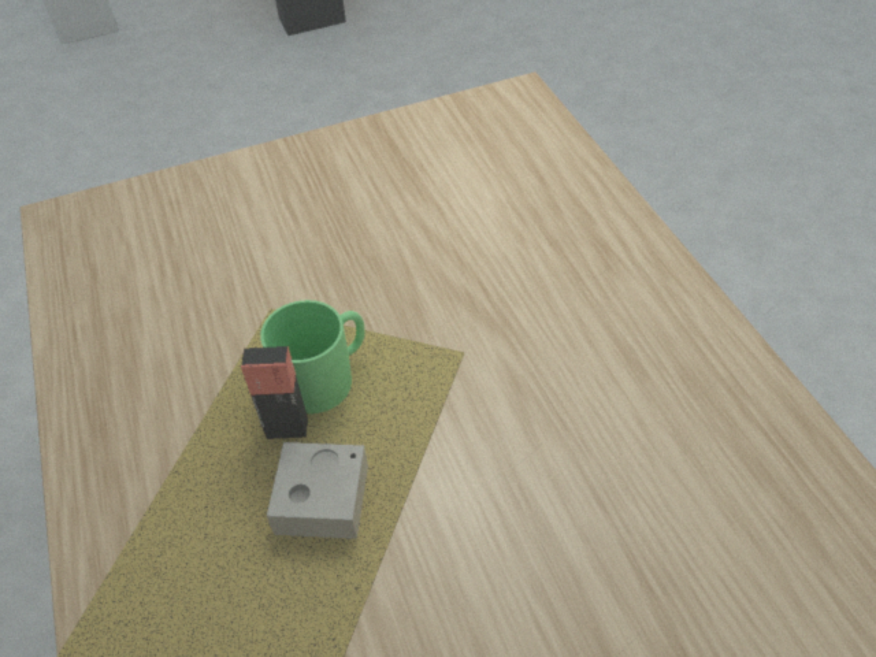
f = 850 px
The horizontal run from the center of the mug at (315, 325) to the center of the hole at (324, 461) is 13 cm.
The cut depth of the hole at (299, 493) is 1 cm.
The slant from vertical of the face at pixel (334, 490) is 90 deg.
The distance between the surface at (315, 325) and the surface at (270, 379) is 12 cm.
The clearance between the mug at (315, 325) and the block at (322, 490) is 6 cm.
